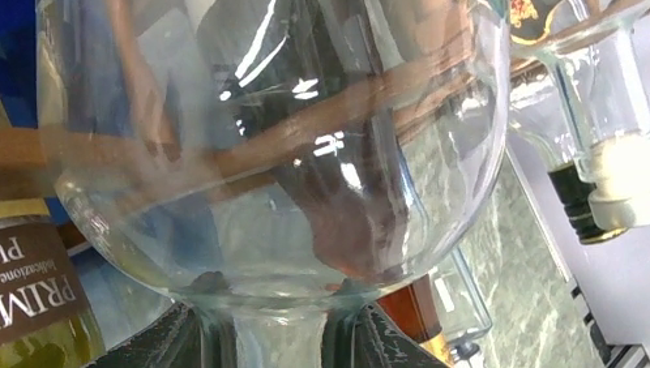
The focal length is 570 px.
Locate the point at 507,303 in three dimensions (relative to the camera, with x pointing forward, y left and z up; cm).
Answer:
(47.9, -15.5, -10.2)

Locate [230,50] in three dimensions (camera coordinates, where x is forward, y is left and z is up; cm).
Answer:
(7.5, 1.2, 1.7)

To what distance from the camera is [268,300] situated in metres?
0.09

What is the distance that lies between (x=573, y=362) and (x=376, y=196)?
50.0 cm

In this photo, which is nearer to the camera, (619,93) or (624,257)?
(619,93)

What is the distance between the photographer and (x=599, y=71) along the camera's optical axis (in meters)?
0.23

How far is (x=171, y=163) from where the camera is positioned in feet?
0.26

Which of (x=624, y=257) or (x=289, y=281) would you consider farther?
(x=624, y=257)

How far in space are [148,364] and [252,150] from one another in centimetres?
3.9

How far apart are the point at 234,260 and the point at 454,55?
0.147 ft

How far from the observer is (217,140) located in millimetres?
77

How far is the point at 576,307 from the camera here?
528 millimetres

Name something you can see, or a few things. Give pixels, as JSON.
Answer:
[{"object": "clear bottle", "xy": [273, 110]}]

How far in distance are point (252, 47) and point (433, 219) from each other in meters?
0.04

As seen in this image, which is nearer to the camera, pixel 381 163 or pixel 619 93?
pixel 381 163

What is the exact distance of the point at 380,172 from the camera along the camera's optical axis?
0.08 m

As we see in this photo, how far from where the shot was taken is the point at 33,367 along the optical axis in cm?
13.1

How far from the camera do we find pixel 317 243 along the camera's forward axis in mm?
83
